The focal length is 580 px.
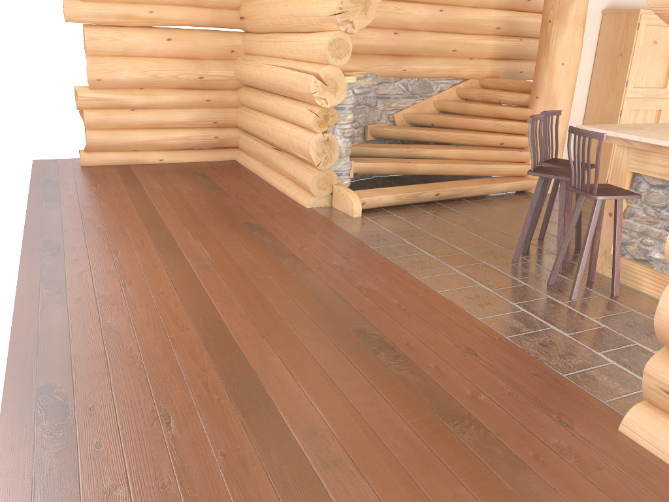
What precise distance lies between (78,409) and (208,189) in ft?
15.8

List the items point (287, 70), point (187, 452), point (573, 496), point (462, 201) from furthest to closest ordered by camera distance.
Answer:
1. point (462, 201)
2. point (287, 70)
3. point (187, 452)
4. point (573, 496)

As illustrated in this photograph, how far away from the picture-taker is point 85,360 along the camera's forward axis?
348 cm

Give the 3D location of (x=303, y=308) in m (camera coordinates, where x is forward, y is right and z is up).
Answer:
(4.27, -0.23, -0.43)

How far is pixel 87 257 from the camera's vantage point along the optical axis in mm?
5090

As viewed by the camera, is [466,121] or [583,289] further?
[466,121]

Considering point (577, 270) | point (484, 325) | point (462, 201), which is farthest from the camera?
point (462, 201)

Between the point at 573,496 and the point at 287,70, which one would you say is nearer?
the point at 573,496

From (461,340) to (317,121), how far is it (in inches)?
138

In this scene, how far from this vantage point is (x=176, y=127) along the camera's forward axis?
29.5 feet

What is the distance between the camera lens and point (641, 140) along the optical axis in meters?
4.53

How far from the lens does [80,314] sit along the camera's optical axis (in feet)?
13.3

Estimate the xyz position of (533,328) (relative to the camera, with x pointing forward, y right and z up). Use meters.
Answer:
(4.12, 1.41, -0.55)

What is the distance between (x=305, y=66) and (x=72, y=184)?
11.2 ft

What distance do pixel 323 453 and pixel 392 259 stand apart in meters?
2.77

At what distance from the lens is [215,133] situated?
919cm

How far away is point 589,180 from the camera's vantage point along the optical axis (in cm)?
437

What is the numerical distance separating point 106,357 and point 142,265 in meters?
1.55

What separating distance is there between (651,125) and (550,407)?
11.0 feet

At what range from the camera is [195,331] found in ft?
12.7

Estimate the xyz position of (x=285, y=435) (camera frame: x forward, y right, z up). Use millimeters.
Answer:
(2895, -246, -919)

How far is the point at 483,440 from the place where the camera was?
2.91 metres

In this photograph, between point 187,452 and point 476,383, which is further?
point 476,383
